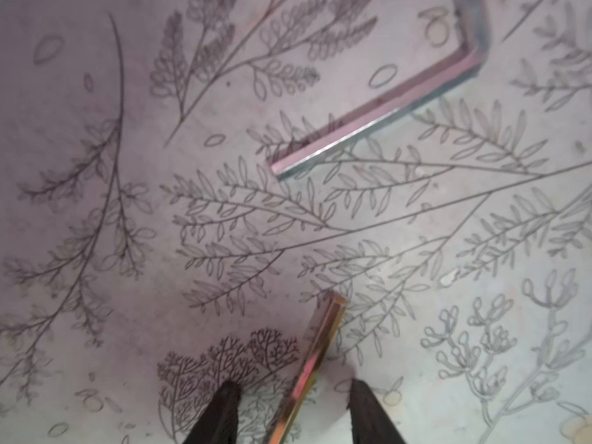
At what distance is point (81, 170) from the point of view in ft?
0.262

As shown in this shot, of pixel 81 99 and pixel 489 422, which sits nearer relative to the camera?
pixel 81 99

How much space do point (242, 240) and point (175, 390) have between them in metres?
0.054

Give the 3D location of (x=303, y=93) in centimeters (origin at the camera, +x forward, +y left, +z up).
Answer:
(7.8, -0.2, 3.2)

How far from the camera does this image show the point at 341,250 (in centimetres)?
8.7

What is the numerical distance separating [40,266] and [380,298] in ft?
0.337

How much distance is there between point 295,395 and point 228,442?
25 mm

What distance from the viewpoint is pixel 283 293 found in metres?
0.089

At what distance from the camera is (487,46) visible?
0.252ft

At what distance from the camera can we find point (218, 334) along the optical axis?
9.1 centimetres

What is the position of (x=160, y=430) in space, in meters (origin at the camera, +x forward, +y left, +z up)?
(0.098, 0.047, -0.068)

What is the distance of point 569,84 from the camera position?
8.0cm

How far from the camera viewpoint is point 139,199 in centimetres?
8.2

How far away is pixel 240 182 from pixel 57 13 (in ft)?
0.189

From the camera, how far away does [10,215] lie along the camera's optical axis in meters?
0.081

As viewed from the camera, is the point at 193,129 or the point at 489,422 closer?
the point at 193,129

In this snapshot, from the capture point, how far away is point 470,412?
101 mm

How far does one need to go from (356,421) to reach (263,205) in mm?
64

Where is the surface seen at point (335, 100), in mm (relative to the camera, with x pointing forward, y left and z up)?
(78, -10, 30)

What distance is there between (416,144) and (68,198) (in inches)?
3.87
